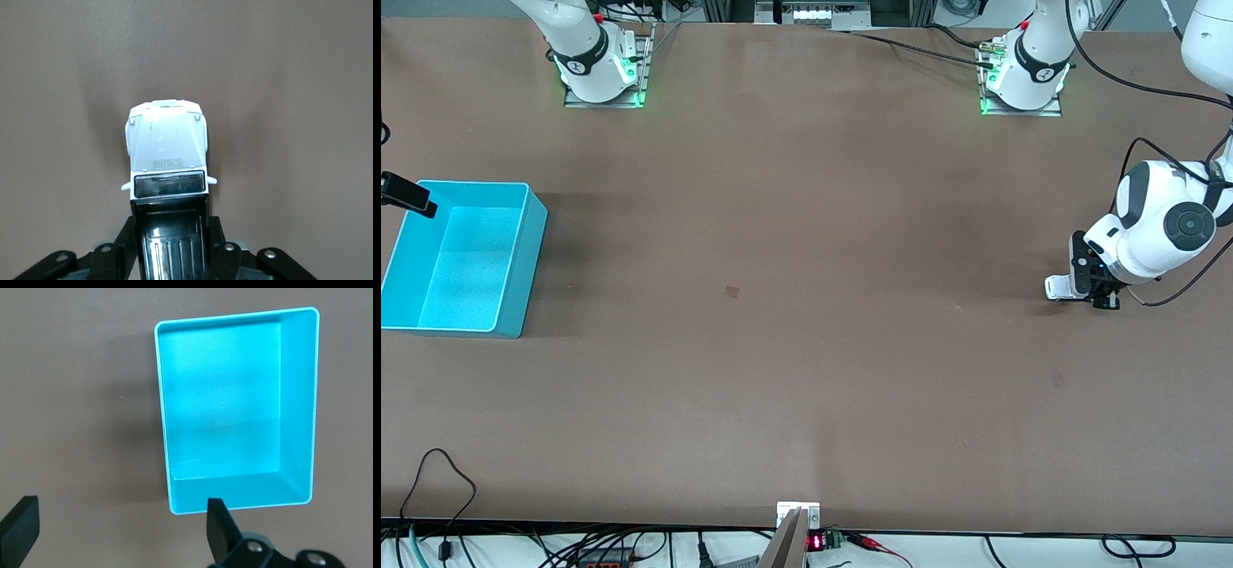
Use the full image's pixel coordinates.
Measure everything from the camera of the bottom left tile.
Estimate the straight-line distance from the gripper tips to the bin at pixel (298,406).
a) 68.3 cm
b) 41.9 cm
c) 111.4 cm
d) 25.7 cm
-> b) 41.9 cm
